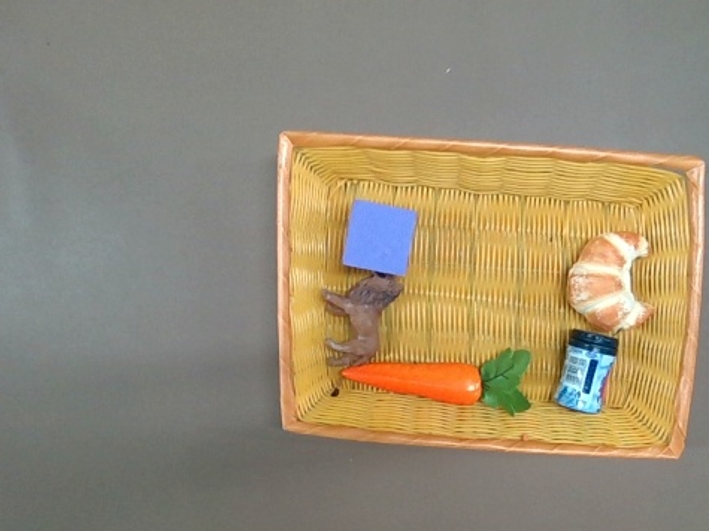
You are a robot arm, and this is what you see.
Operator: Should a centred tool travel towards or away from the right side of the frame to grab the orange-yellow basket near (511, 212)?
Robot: towards
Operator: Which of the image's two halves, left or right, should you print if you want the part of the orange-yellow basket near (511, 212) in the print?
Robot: right
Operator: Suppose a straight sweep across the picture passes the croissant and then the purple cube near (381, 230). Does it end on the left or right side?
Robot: left
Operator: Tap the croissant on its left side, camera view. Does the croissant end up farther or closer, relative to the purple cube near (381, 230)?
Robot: farther
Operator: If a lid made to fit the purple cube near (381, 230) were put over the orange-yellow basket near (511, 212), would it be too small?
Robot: yes
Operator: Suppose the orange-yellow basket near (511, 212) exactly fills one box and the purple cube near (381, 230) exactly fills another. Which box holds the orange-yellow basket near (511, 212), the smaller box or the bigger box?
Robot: the bigger box
